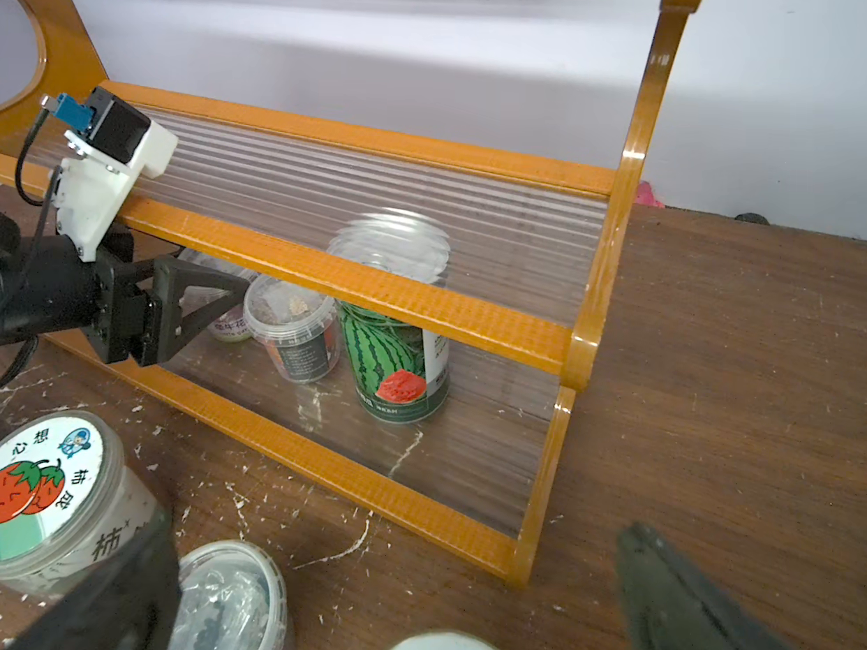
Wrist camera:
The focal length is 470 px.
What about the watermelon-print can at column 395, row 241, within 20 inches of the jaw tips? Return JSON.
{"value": true}
